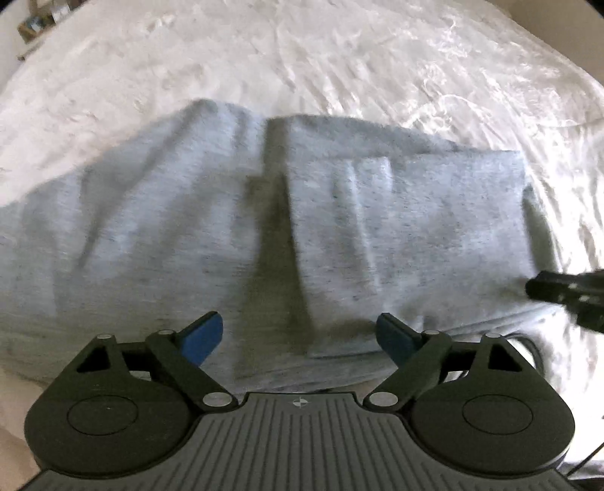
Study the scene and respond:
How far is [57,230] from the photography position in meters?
0.195

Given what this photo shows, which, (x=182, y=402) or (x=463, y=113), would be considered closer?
(x=182, y=402)

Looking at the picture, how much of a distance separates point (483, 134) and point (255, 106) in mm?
278

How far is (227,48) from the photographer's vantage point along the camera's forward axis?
0.313 m

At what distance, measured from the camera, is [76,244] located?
0.645 feet

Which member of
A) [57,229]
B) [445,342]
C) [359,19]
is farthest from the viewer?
[359,19]

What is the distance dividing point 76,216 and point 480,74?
61.0 cm

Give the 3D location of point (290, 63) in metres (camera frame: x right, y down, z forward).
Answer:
(-0.008, -0.243, 0.297)

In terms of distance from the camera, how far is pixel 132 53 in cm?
32.0

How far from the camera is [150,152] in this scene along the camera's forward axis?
23.3 cm

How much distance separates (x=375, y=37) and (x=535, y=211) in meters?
0.359

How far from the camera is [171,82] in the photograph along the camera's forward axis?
280mm

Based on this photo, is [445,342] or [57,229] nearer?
[445,342]

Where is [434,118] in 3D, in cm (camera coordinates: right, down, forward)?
(15.9, -15.9, 27.1)

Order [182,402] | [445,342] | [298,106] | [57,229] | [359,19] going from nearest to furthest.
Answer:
[182,402] < [445,342] < [57,229] < [298,106] < [359,19]

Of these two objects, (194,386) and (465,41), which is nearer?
(194,386)

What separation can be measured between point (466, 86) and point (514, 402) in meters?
0.441

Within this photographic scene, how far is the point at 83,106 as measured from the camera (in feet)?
0.883

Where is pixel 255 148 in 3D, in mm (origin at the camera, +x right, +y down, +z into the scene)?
(-37, -94, 234)

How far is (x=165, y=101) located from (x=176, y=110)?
0.098ft

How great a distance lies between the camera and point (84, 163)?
0.233 metres

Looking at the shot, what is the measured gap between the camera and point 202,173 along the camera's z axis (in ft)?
0.734

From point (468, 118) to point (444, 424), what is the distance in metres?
0.366
